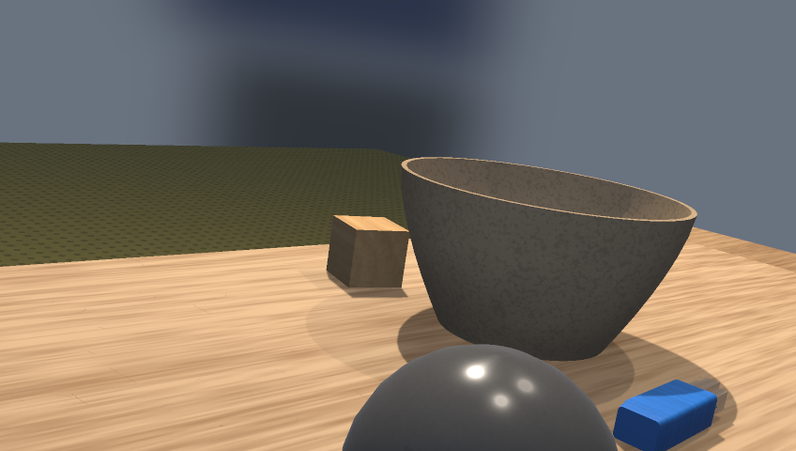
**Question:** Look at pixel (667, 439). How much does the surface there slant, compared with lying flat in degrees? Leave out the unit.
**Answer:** 90

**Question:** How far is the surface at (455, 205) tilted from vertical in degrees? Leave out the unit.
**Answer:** 8

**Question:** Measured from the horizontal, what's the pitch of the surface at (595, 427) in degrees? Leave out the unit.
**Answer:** 48

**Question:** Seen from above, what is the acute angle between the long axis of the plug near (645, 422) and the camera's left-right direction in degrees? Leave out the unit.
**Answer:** 47

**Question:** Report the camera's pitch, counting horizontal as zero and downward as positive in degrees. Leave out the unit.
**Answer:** 12

